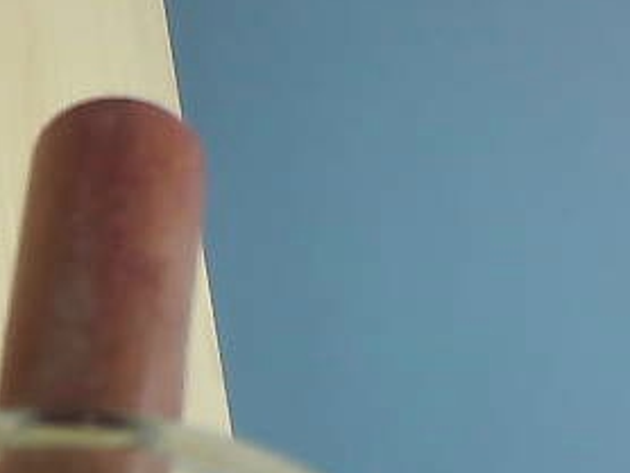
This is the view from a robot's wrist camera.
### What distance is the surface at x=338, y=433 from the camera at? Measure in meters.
1.77 meters

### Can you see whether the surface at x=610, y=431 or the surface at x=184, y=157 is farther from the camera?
the surface at x=610, y=431

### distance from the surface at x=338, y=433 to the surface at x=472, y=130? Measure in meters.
0.61 meters

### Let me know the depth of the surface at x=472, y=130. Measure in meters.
1.94 meters

